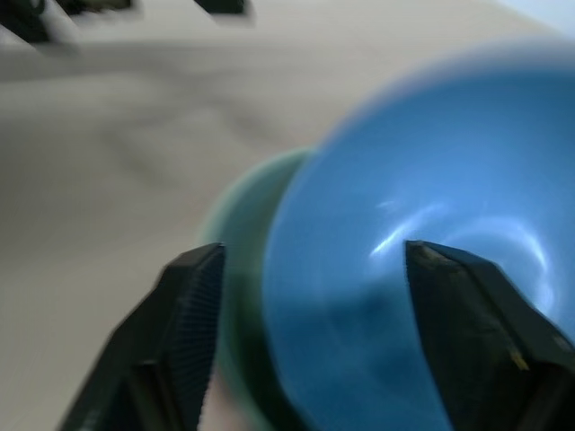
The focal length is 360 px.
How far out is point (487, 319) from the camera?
0.210 feet

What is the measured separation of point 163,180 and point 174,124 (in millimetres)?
59

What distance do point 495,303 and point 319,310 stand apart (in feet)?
0.24

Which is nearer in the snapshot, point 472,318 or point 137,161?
point 472,318

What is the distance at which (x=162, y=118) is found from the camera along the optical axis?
264 millimetres

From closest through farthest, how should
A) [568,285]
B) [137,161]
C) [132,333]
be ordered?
[132,333], [568,285], [137,161]

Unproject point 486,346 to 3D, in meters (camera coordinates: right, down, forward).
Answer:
(0.037, 0.024, 0.063)

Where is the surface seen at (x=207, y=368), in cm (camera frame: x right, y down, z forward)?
(-1.7, 3.5, 8.0)

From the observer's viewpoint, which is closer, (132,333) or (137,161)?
(132,333)

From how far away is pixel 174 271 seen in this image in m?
0.08

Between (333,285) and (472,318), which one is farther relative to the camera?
(333,285)

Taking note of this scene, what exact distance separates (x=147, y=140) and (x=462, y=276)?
230 millimetres

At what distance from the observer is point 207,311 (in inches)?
3.26

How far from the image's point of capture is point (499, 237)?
13.4cm

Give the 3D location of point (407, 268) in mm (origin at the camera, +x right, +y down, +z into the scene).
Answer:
(36, 15, 103)

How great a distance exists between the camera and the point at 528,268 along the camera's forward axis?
131 millimetres

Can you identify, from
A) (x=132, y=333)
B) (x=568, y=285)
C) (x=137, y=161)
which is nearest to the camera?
(x=132, y=333)

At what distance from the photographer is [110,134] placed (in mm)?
249

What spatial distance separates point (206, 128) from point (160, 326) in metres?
0.22

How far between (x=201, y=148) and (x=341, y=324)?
0.547 ft

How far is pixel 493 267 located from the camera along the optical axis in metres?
0.07

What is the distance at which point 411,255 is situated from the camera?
10.0 cm

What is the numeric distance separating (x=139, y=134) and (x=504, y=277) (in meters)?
0.24
